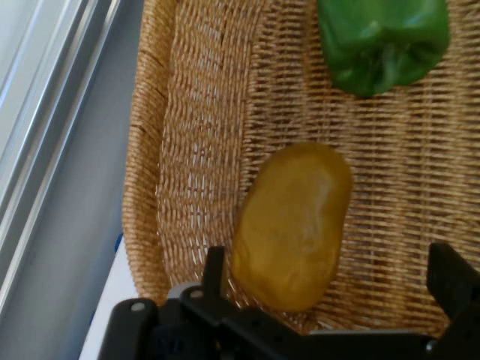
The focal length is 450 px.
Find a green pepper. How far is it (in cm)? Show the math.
Pixel: (382, 37)
Edges: (322, 48), (446, 48)
Span in the image = 446 − 322 = 124 px
Actual span ≈ 6.4 cm
Depth = focal length × actual span ÷ span in the image = 450 × 6.4 ÷ 124 = 23.2 cm
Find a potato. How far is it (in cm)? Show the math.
Pixel: (293, 224)
Edges: (274, 311), (305, 142)
Span in the image = √((305 − 274)² + (311 − 142)²) = 172 px
Actual span ≈ 9.1 cm
Depth = focal length × actual span ÷ span in the image = 450 × 9.1 ÷ 172 = 23.8 cm
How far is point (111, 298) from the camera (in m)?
0.329
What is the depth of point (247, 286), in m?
0.241
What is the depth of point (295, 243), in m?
0.227
